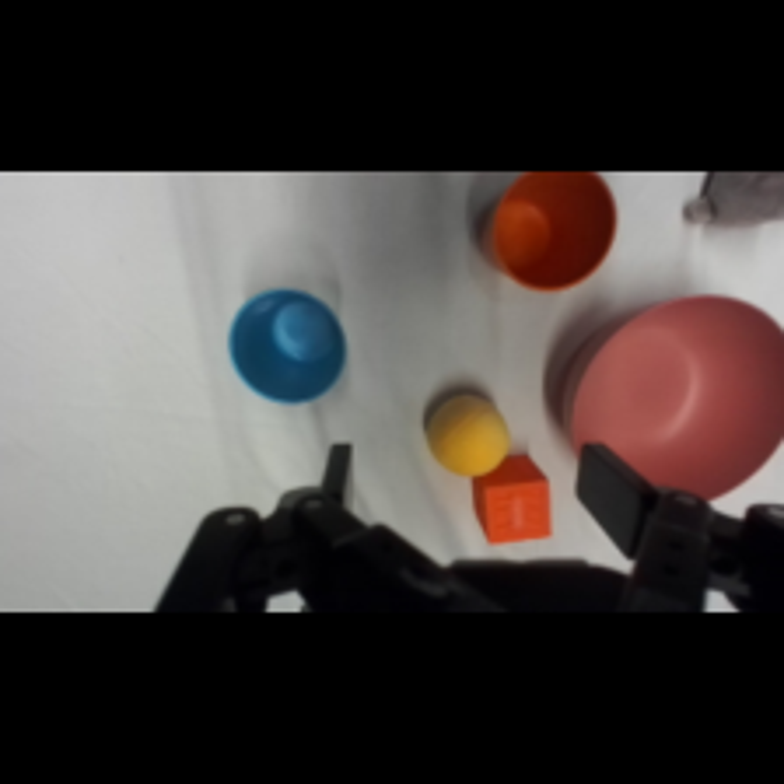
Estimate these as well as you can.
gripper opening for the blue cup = 9.0 cm
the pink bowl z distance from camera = 38.3 cm
